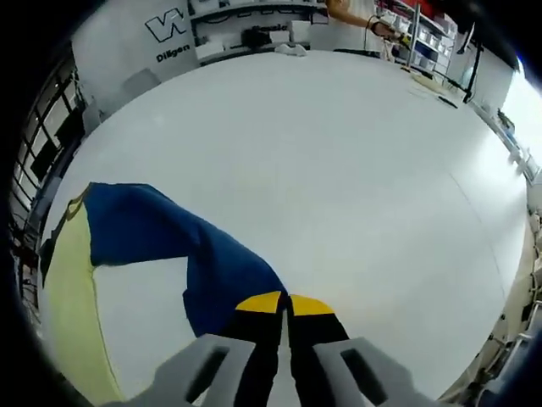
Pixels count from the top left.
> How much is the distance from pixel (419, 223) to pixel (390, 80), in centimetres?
The distance is about 58.1 centimetres.
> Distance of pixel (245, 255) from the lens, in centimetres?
Around 13.4 centimetres.
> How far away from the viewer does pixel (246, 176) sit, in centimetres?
It's about 17.9 centimetres away.
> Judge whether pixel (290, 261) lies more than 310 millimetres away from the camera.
No.
